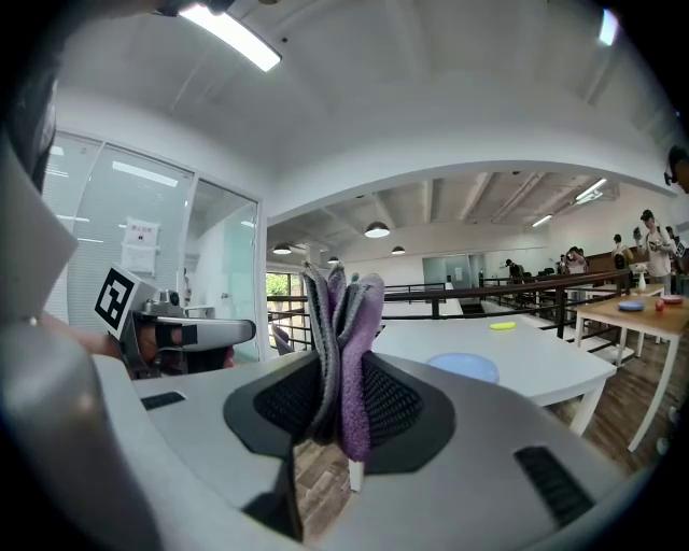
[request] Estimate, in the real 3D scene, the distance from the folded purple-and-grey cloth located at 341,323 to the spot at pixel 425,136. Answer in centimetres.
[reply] 226.3
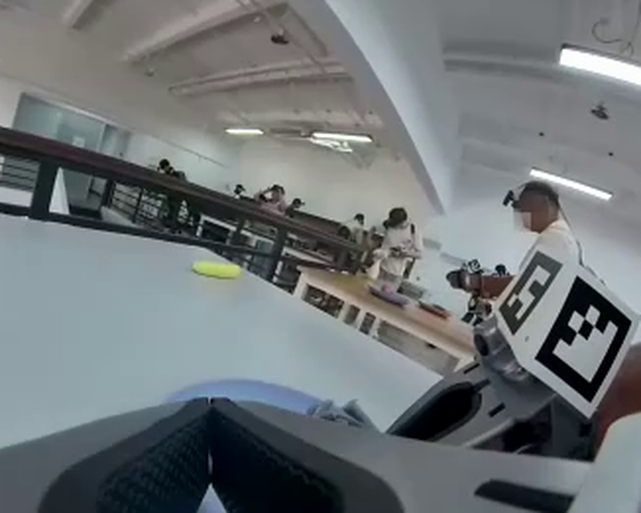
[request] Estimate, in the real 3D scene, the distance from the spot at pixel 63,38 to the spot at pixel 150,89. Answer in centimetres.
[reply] 218.1
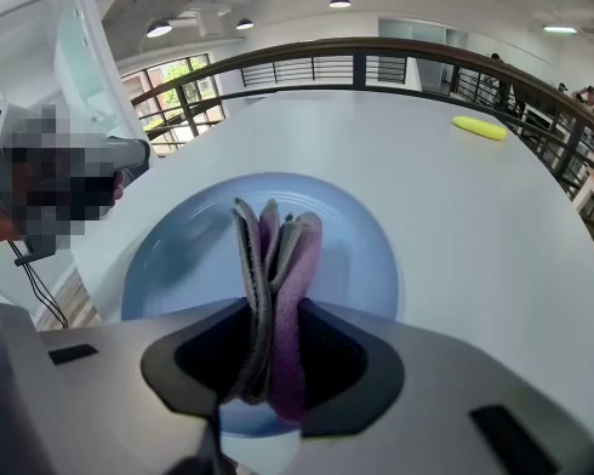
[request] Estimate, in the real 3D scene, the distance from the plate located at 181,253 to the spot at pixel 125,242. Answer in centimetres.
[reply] 13.7
